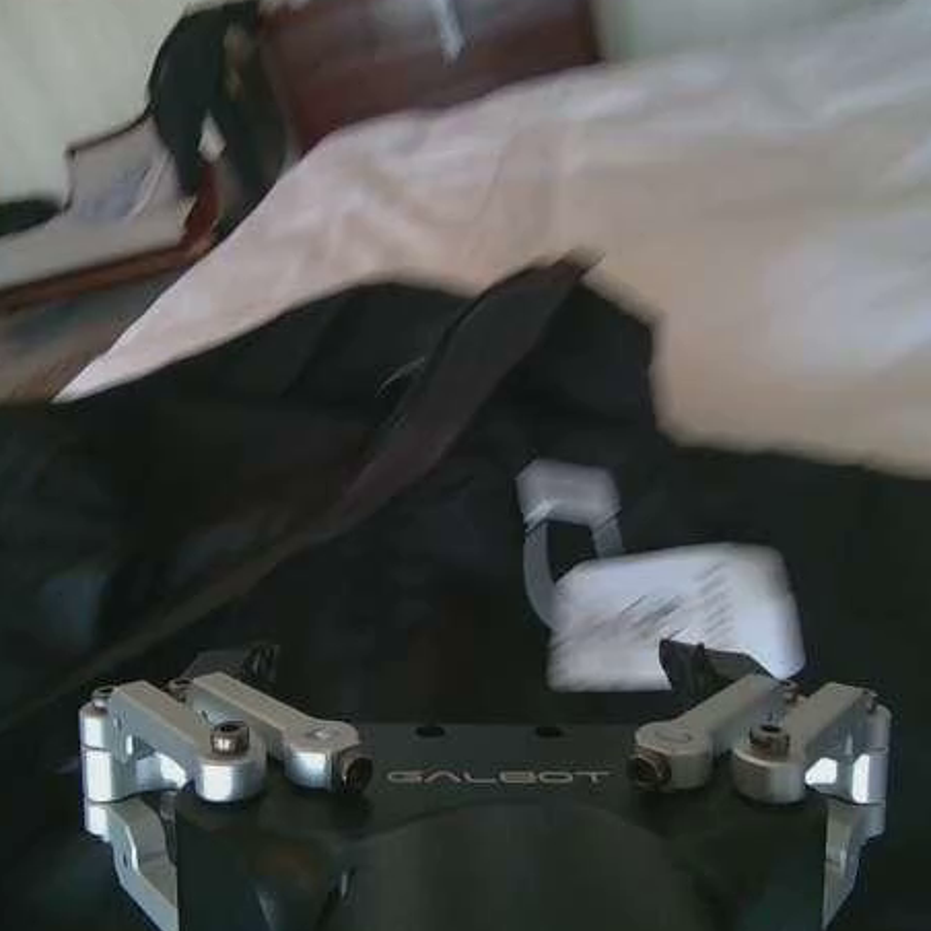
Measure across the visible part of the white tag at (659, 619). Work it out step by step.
Physical span ≈ 9.5 cm
Opposite edges: (552, 631), (794, 606)
Apparent span = √((794 − 552)² + (631 − 606)²) = 243 px
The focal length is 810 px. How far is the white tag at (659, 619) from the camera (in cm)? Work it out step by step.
Depth = focal length × physical span ÷ apparent span = 810 × 9.5 ÷ 243 = 31.7 cm
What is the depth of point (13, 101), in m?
3.591
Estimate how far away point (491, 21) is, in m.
2.708
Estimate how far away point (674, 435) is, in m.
0.456
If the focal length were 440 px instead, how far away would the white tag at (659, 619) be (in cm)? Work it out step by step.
Depth = focal length × physical span ÷ apparent span = 440 × 9.5 ÷ 243 = 17.2 cm
